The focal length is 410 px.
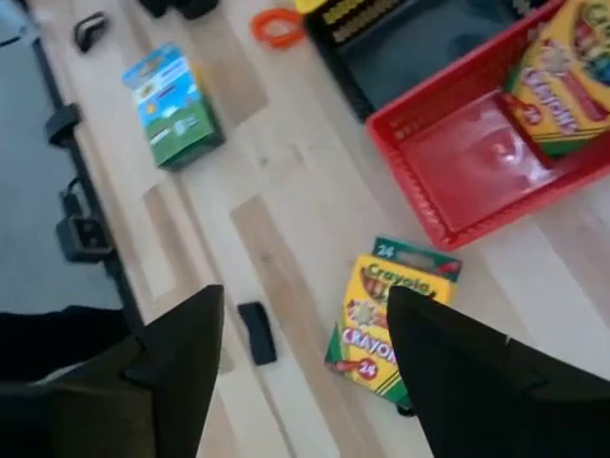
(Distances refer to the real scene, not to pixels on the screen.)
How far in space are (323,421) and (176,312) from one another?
31.6 centimetres

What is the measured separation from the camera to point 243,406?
38.5 cm

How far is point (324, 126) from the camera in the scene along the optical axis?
386mm

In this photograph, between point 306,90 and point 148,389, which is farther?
point 306,90

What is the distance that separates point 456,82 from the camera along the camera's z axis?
0.313m

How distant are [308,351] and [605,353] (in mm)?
216

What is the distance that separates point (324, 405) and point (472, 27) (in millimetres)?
339

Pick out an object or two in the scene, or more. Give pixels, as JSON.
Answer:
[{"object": "crayon box", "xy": [381, 323]}]

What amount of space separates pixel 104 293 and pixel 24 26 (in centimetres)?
115.0

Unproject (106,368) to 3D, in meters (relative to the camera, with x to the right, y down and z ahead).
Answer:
(-0.030, 0.021, 0.060)

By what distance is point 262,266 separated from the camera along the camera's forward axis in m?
0.392

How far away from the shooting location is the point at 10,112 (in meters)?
1.747

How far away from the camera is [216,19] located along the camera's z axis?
0.436m

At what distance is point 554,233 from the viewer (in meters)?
0.321

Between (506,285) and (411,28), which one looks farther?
(411,28)

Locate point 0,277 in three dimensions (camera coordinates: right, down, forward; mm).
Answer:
(-1314, 211, 1673)

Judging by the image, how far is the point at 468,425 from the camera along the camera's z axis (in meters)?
0.074

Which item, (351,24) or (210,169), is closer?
(351,24)
